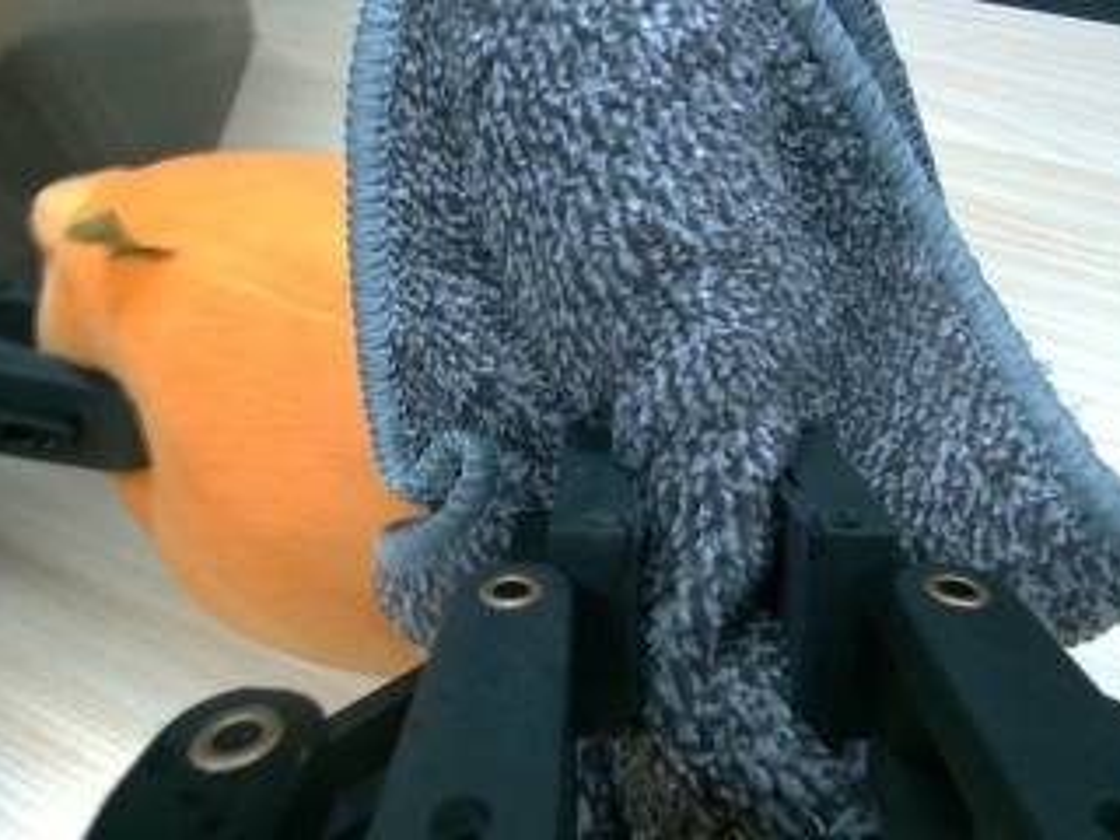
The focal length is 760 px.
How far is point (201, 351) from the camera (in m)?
0.139
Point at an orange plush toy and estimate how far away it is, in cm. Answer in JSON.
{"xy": [194, 246], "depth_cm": 14.3}
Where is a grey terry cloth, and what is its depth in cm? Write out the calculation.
Location: (663, 257)
Edges: (372, 418), (1069, 418)
Span in pixels = 1069 − 372 = 697 px
Physical span ≈ 8.1 cm
Depth = focal length × physical span / span in pixels = 760 × 8.1 / 697 = 8.8 cm
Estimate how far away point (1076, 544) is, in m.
0.086
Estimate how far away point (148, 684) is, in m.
0.194
